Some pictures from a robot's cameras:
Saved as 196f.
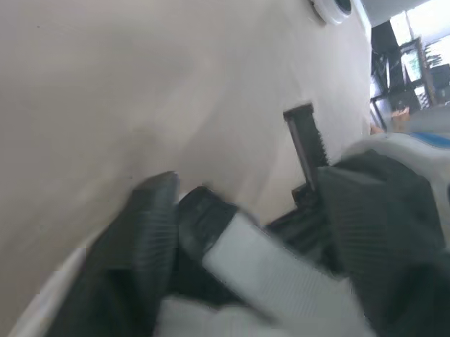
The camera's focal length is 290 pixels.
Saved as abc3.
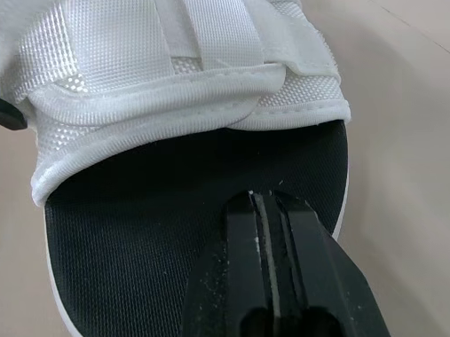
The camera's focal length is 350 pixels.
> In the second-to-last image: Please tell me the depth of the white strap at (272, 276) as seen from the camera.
0.095m
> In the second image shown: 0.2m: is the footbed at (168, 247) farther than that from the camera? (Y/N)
N
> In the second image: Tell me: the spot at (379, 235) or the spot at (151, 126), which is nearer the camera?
The spot at (151, 126)
